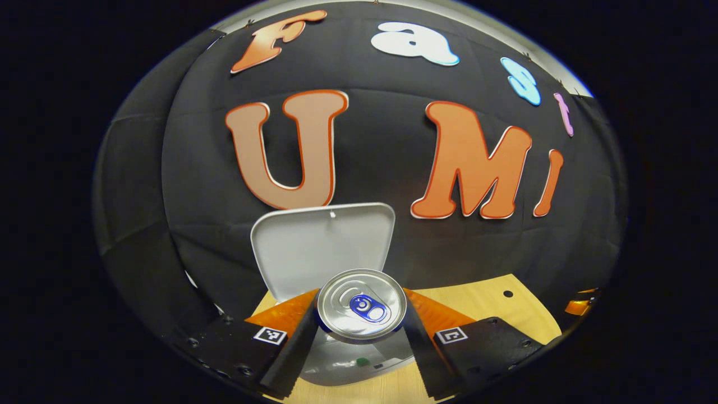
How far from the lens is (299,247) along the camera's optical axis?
9.09 inches

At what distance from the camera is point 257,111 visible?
1.080 feet

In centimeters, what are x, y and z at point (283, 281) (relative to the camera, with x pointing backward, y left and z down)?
(-24.1, 11.8, 13.5)

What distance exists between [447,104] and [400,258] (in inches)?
19.29

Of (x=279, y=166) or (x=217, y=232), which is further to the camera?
(x=217, y=232)

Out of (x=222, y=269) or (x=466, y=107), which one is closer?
(x=466, y=107)

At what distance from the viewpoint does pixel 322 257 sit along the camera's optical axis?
259mm

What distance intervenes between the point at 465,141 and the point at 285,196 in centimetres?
46.6

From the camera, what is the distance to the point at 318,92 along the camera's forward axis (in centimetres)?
28.2

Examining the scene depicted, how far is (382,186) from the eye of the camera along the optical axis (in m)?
0.40

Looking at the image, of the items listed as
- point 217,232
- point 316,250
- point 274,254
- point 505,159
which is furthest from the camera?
point 217,232

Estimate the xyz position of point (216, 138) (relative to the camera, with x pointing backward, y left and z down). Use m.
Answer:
(-0.356, 0.404, -0.214)

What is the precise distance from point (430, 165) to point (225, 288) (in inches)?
34.93

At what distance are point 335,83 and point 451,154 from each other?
12.70 inches

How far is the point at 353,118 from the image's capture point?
1.120 ft

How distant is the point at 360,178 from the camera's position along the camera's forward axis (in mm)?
395

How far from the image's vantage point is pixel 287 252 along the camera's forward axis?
224 mm
